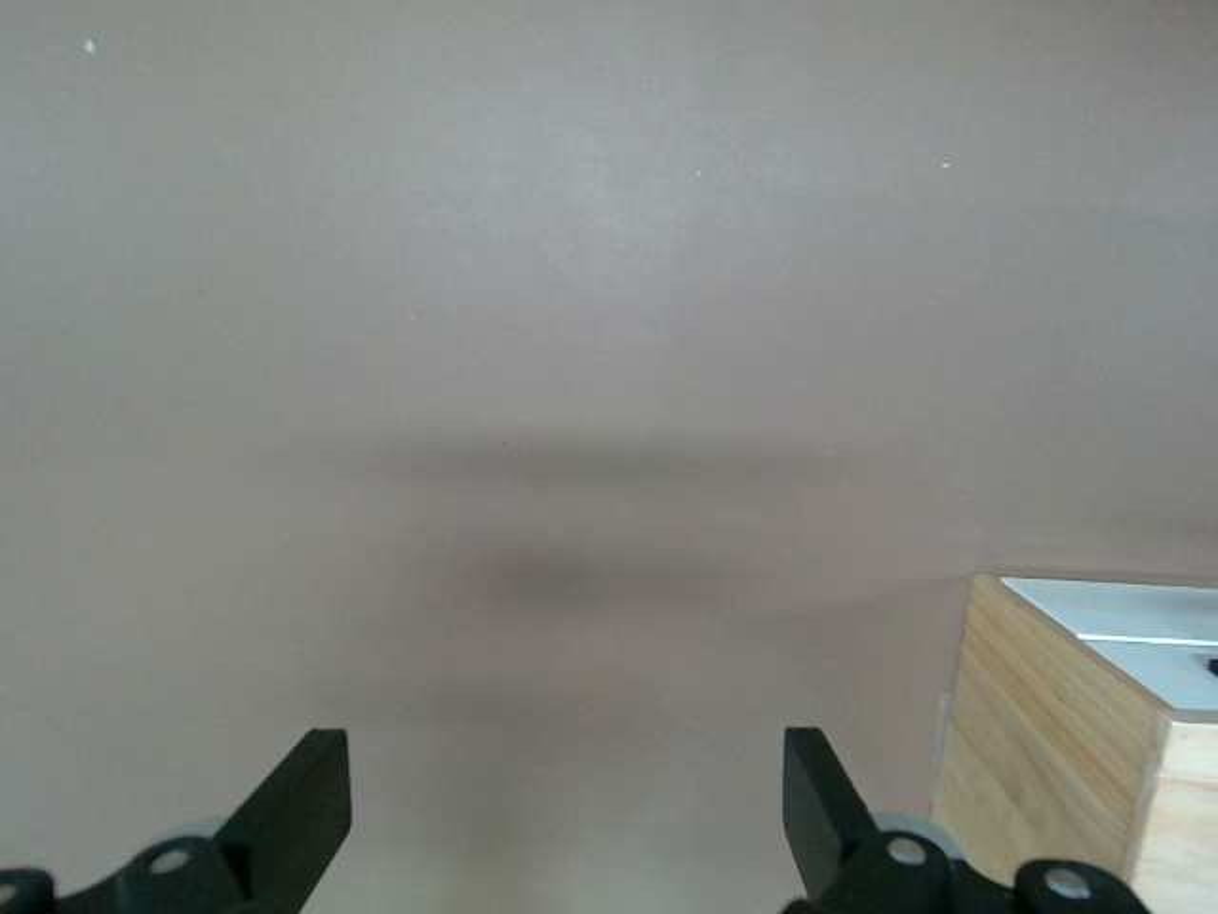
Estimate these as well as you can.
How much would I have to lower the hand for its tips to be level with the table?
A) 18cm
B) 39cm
B)
